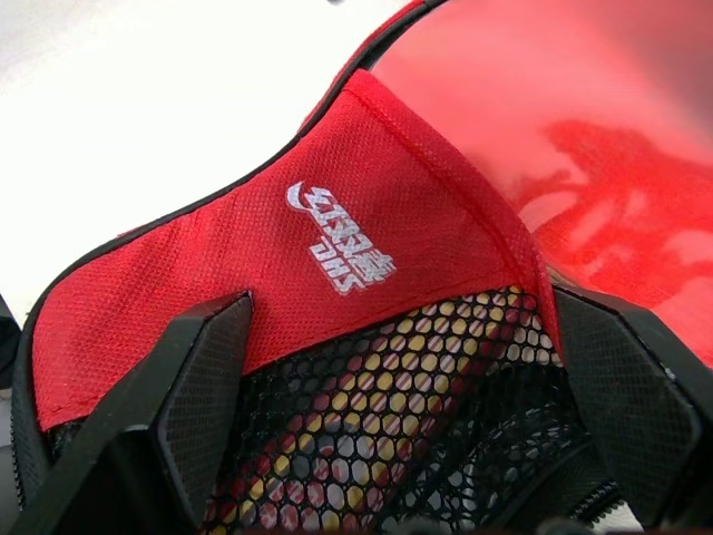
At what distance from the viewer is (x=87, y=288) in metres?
0.109

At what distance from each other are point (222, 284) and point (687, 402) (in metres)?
0.091

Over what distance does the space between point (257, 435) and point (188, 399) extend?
0.033 m

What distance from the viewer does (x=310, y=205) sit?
11.8 centimetres

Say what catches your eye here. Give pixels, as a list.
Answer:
- mesh (369, 445)

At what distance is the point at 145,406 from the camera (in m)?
0.061

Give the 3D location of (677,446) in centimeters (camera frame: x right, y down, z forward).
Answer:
(4.6, 2.5, 6.2)

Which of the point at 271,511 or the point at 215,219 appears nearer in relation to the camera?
the point at 271,511

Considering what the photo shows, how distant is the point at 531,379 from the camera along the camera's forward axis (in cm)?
10.5

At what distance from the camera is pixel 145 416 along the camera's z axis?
59 millimetres

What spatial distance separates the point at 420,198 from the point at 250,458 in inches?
2.98

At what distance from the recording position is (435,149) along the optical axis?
114mm

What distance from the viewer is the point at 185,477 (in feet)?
0.215

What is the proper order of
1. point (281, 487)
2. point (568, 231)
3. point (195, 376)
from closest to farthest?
1. point (195, 376)
2. point (281, 487)
3. point (568, 231)

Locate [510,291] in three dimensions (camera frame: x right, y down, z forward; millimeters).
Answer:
(39, 6, 108)

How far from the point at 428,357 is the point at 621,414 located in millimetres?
38

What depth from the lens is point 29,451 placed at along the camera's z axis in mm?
87

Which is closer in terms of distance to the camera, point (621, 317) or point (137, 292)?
point (621, 317)
